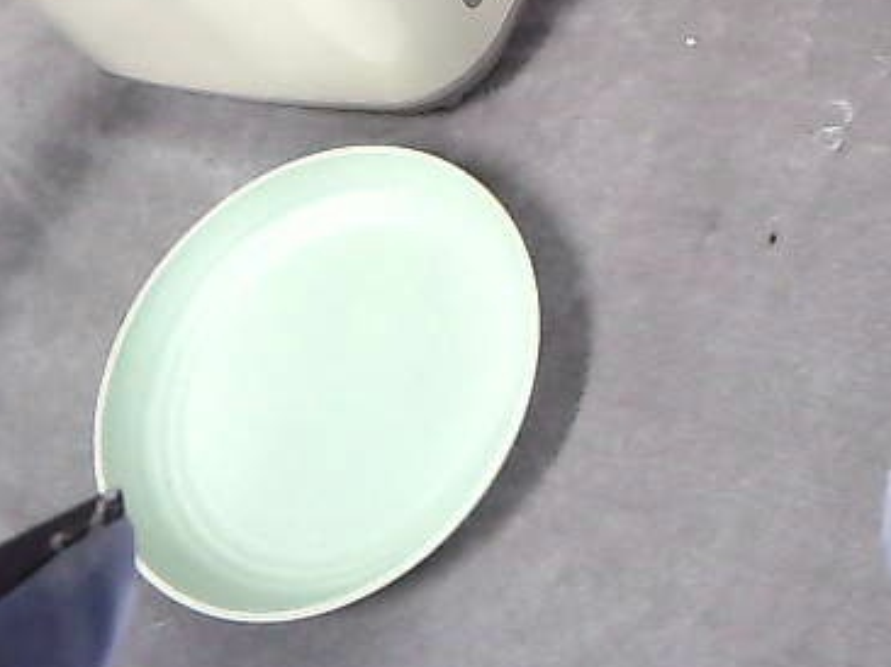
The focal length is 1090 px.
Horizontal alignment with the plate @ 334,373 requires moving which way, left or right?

Going by the photo, left.

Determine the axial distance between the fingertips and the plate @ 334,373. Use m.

0.294 m in the pointing direction.

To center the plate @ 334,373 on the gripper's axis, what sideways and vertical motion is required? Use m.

Move 0.076 m to the left and 0.114 m down.

